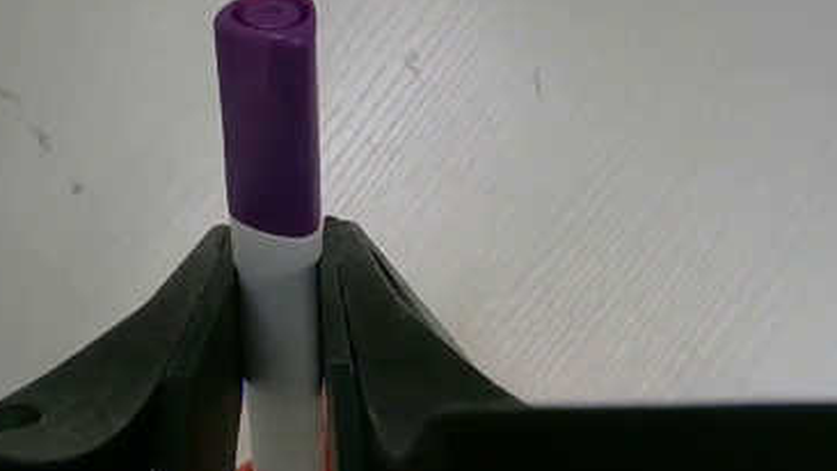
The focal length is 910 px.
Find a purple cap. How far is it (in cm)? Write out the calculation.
Location: (270, 124)
Edge pixels: (222, 114), (316, 112)
Size in the image = sqrt((316 - 222)^2 + (114 - 112)^2) = 94 px
Physical size ≈ 1.1 cm
Depth = focal length * physical size / size in the image = 910 * 1.1 / 94 = 10.6 cm
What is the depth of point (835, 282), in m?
0.27
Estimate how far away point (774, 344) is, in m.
0.27
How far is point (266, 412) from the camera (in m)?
0.14
